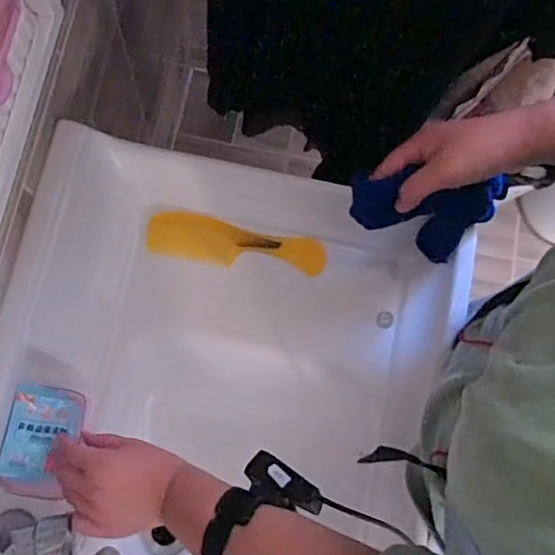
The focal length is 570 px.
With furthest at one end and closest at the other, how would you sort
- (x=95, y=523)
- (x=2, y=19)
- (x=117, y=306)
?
(x=117, y=306) → (x=95, y=523) → (x=2, y=19)

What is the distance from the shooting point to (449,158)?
1.659 ft

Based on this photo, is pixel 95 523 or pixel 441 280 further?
pixel 441 280

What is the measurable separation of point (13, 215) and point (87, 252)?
0.293 feet

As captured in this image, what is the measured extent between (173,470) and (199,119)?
112.0cm

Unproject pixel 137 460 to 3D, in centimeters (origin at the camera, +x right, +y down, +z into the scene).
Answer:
(-13.4, 17.5, 53.8)

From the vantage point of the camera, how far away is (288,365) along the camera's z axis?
675 millimetres

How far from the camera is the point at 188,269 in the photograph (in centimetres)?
65.8

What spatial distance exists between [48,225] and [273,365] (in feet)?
0.984

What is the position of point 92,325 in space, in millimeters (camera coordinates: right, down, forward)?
(-206, 54, 616)

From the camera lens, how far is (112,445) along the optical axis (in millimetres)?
562

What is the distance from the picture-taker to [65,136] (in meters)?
0.594

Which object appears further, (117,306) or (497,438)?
(117,306)

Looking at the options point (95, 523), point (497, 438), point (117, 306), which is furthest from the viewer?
point (117, 306)

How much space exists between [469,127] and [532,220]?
1.152 metres

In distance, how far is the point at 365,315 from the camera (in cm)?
67.8

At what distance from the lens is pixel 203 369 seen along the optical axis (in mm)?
668

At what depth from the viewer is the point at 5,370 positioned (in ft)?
1.867

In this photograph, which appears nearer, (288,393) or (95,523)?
(95,523)

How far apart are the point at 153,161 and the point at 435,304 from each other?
13.99 inches

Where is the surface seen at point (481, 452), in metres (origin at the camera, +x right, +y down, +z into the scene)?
(0.106, 0.093, 0.323)

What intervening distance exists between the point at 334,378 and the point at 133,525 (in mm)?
273

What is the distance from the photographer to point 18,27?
0.283m
